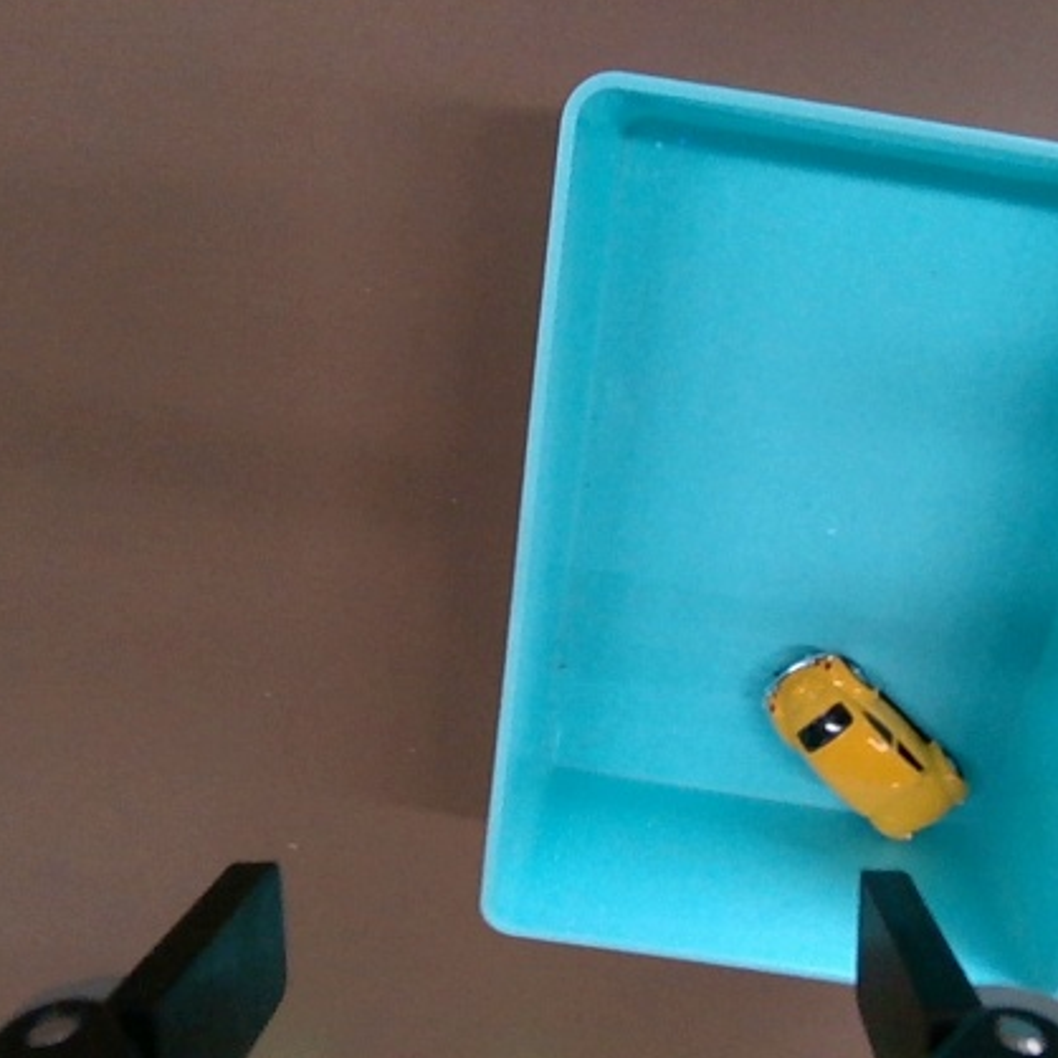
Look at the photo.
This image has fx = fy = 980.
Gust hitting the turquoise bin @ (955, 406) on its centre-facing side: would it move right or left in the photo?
Right.
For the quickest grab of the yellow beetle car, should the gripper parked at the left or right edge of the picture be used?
Right.
